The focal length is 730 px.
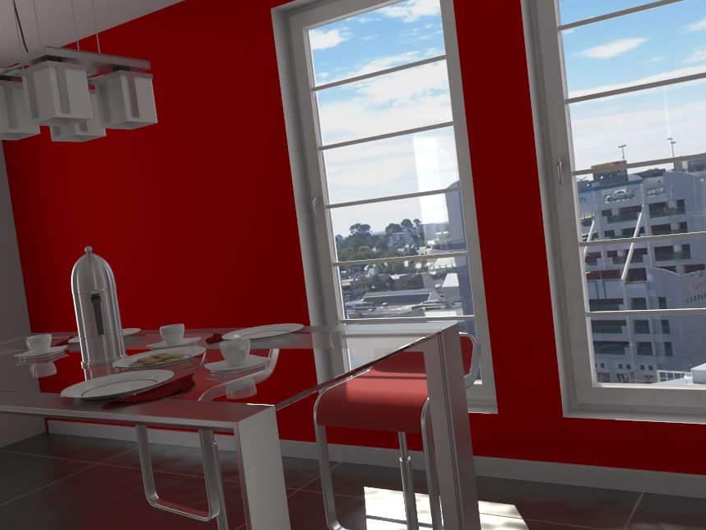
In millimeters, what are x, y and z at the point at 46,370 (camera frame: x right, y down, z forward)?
(-742, 256, 1735)

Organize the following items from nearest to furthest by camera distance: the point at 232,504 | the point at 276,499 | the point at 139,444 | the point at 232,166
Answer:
1. the point at 276,499
2. the point at 139,444
3. the point at 232,504
4. the point at 232,166

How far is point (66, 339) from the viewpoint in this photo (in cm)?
231

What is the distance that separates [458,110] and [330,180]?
0.80 meters

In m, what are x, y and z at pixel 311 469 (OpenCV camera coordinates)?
(-0.22, 1.07, 3.78)

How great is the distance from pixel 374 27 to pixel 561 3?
3.01 ft

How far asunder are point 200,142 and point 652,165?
94.0 inches

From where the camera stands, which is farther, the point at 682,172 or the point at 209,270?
the point at 209,270

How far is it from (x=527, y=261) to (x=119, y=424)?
3.02 metres

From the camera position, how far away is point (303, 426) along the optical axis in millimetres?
3971

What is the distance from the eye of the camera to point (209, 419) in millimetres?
1092

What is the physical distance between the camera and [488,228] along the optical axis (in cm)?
327

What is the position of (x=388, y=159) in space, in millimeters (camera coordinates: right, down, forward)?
(176, -526, 3640)

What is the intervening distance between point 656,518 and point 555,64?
188 cm

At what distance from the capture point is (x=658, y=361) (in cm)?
308

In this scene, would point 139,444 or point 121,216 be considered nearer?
point 139,444

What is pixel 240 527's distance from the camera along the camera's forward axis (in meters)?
3.14

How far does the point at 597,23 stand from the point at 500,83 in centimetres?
45

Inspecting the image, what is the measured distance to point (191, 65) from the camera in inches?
161

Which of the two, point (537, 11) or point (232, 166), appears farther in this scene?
point (232, 166)

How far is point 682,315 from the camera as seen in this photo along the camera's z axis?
3.01m

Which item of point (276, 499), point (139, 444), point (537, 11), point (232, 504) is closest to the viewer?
point (276, 499)

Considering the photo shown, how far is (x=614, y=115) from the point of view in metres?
3.06
